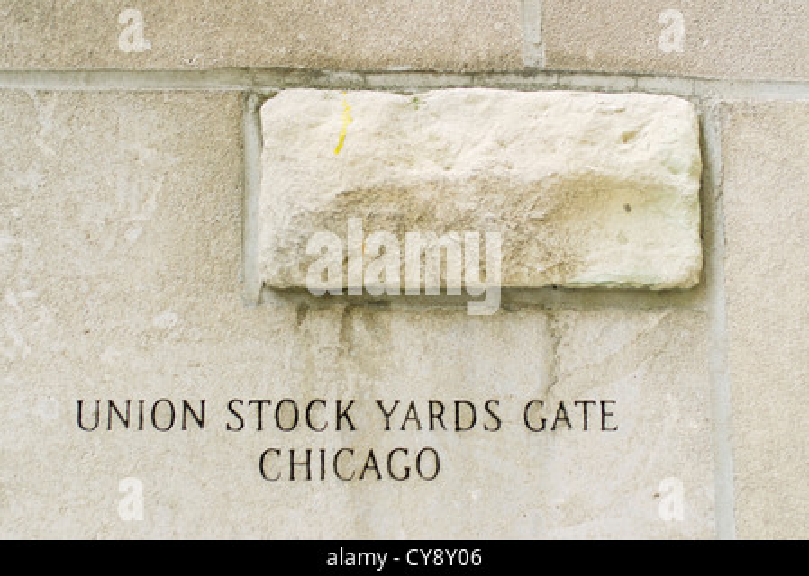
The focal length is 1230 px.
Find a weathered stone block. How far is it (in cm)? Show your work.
Location: (483, 186)
Opposite edges: (263, 182), (696, 189)
Apparent span = sqrt((696 - 263)**2 + (189 - 182)**2) = 433 px
Physical span ~ 29.5 cm
Depth = focal length * physical span / apparent span = 1230 * 29.5 / 433 = 83.8 cm
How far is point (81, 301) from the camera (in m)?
0.840
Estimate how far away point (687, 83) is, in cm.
87.2
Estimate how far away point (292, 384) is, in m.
0.836
